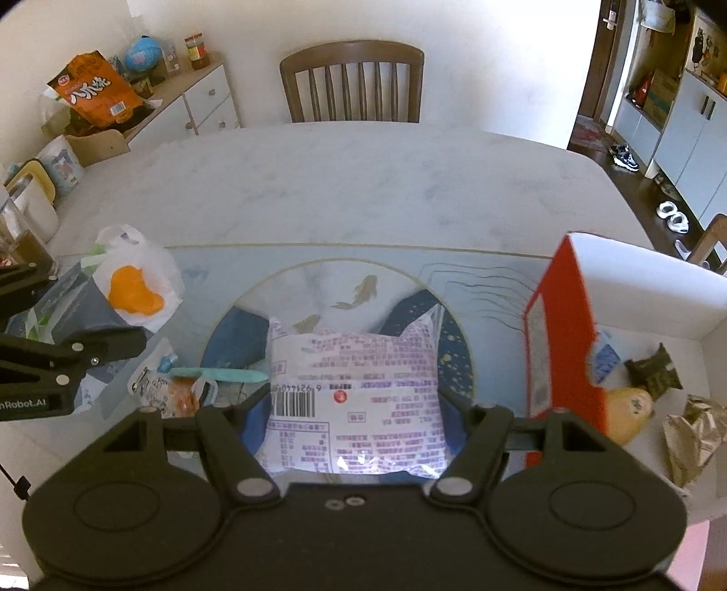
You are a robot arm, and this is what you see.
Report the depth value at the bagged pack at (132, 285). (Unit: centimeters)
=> Seen from the camera, the bagged pack at (132, 285) lies at a depth of 15.1 centimeters.
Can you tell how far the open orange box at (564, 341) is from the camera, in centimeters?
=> In camera coordinates, the open orange box at (564, 341) has a depth of 20.3 centimeters.
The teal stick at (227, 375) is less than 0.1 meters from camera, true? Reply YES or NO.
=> NO
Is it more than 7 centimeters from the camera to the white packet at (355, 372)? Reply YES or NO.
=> YES
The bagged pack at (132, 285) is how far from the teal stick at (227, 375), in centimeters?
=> distance from the teal stick at (227, 375) to the bagged pack at (132, 285) is roughly 14.3 centimeters
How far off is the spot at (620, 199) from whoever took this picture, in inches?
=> The camera sees the spot at (620, 199) at a depth of 15.6 inches.
